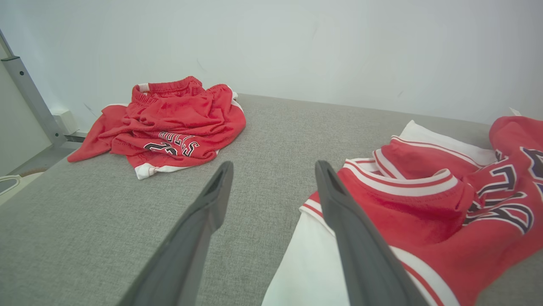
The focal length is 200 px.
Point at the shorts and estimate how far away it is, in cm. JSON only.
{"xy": [169, 125], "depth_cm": 25.3}
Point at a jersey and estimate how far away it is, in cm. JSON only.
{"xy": [424, 204], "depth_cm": 18.0}
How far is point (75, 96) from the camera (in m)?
0.674
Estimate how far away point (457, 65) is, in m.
0.502
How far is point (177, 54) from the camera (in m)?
0.569
